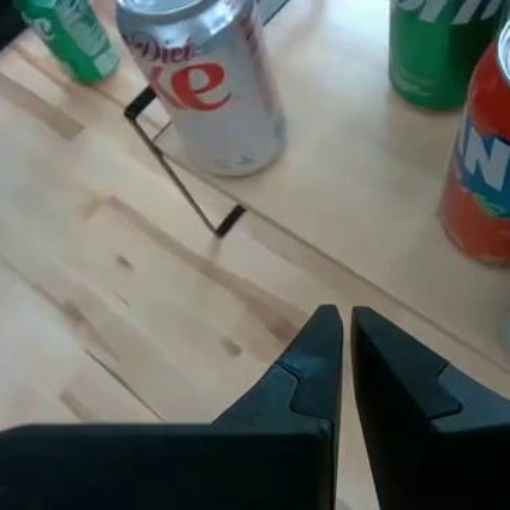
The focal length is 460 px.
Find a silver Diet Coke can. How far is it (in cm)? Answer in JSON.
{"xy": [191, 37], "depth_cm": 19.6}
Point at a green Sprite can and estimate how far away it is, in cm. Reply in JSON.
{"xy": [441, 29], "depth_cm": 23.6}
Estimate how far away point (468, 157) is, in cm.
19.4
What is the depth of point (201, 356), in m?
0.405
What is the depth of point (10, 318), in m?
0.445
